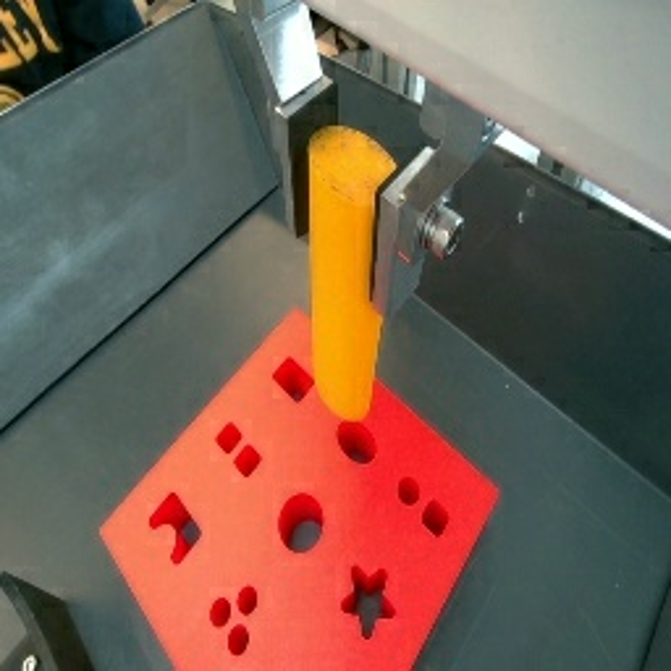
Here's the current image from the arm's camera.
**Is it the case that the peg near (342, 276) is closer to the camera than the surface at (661, 255)? (yes/no)**
Yes

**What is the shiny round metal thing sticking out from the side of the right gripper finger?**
A bolt

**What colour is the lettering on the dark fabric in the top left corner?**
Yellow

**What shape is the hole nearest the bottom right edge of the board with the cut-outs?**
It is shaped like a star.

**For the surface at (77, 318) and the surface at (237, 428), how much farther from the camera is the first (mm)? Just the number.**
104

